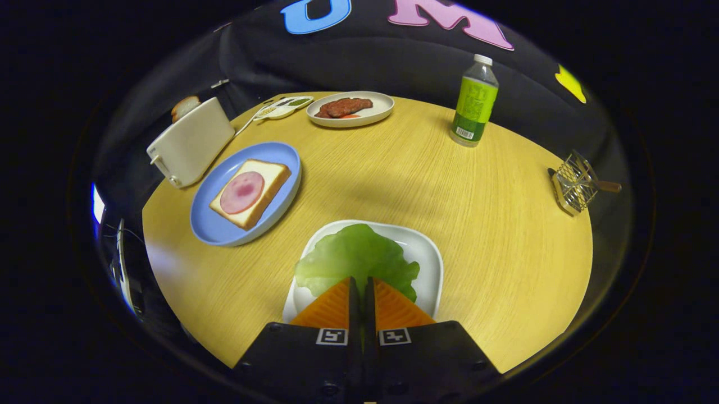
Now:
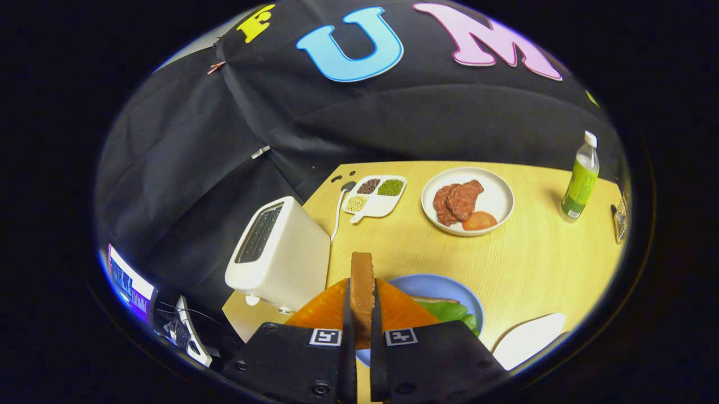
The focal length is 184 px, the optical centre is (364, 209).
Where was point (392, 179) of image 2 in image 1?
[304, 98]
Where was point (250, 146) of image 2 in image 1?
[213, 79]
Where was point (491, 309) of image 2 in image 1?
[320, 183]
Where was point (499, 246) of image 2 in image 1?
[357, 138]
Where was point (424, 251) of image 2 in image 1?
[290, 138]
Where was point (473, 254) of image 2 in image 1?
[328, 140]
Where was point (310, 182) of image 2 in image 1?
[250, 106]
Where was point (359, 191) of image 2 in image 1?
[275, 105]
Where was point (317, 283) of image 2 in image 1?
[206, 157]
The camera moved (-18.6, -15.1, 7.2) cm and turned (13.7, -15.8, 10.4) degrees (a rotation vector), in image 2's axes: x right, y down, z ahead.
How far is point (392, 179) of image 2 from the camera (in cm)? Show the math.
Match in image 1: (304, 98)
Lens distortion: too large to triangulate
Depth ≈ 51.2 cm
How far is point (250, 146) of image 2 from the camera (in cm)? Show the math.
Match in image 1: (213, 79)
Lens distortion: too large to triangulate
Depth ≈ 76.5 cm
